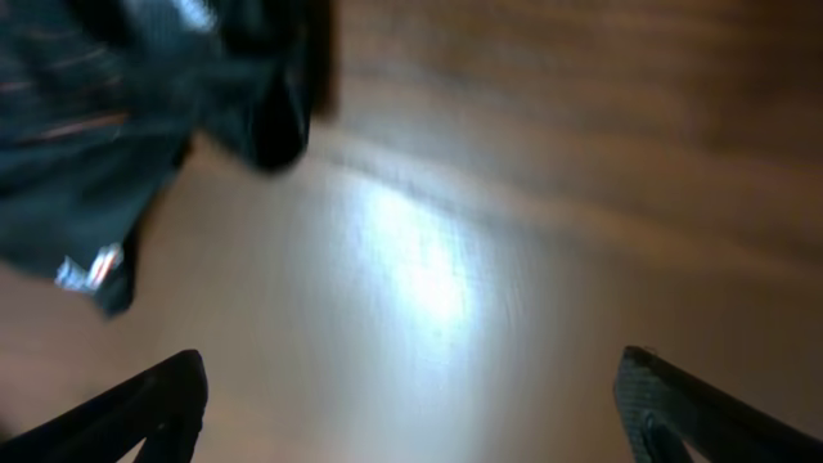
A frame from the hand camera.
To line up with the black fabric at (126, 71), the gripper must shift left.
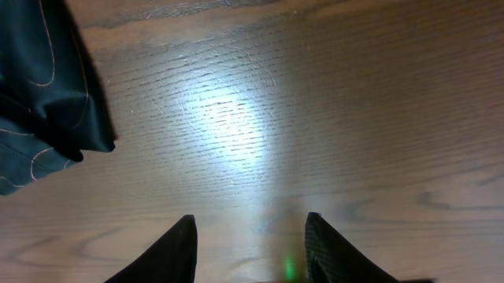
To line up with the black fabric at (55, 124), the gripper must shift left.
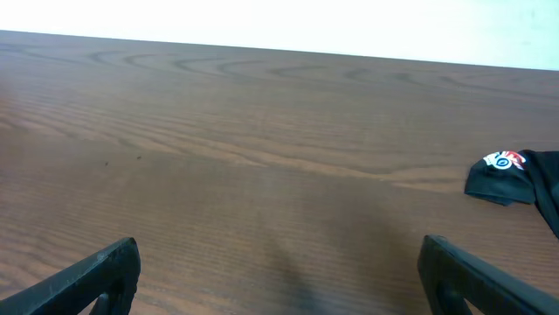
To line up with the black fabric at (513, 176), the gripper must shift right.
